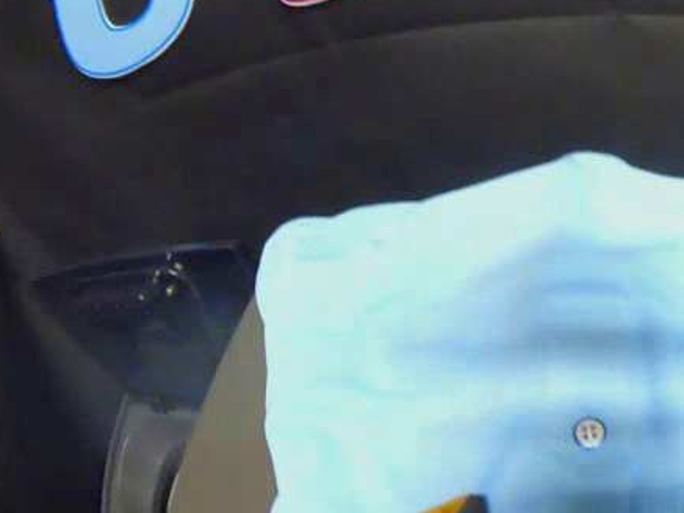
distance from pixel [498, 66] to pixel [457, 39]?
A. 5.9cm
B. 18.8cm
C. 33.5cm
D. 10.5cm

A

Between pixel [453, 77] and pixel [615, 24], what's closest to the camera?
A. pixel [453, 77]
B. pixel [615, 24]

B

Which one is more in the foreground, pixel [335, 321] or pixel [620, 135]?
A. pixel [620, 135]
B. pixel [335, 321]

B

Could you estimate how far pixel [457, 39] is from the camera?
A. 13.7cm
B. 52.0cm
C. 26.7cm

B

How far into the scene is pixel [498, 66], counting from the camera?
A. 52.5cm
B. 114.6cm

A

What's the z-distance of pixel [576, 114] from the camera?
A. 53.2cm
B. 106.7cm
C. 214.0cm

A

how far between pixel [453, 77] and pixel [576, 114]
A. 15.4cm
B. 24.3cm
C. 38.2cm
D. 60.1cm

A

